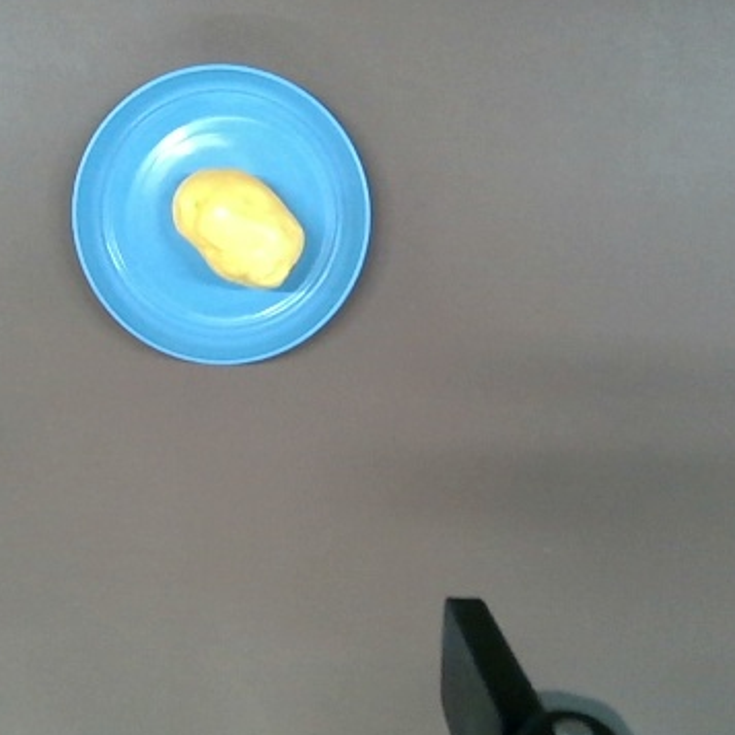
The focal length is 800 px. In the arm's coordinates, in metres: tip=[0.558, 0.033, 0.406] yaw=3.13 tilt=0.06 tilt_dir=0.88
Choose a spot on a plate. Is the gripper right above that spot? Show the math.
Plate: at (196, 118)
Spot straight below the gripper: (269, 315)
Offset right in the image ~ -0.047 m
Offset up in the image ~ 0.132 m
Image right, in the arm's axes = (cos(yaw), sin(yaw)) = (cos(3.13), sin(3.13)) = (-1.000, 0.012)
Image up, in the arm's axes = (-sin(yaw), cos(yaw)) = (-0.012, -1.000)
Move = offset right * image right + offset up * image up = -0.047 * (-1.000, 0.012) + 0.132 * (-0.012, -1.000) = (0.045, -0.133) m
New position = tip + move = (0.558, 0.033) + (0.045, -0.133) = (0.603, -0.100) m
Distance to move = sqrt(0.045**2 + (-0.133)**2) = 0.140 m
Lined up (within 0.02 m)? 0.140 >= 0.02, so no
